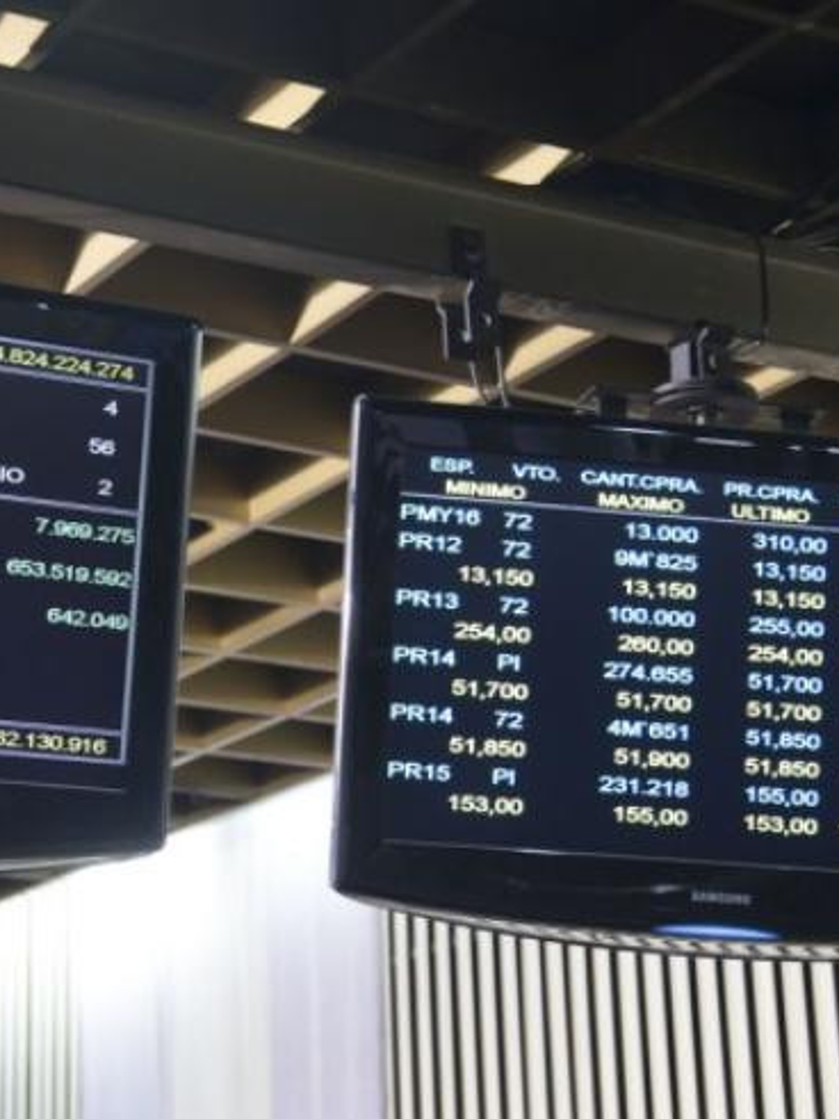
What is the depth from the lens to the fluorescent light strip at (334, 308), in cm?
418.8
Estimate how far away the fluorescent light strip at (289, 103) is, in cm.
364.1
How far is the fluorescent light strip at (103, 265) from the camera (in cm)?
410.9
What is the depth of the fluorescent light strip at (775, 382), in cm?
451.2
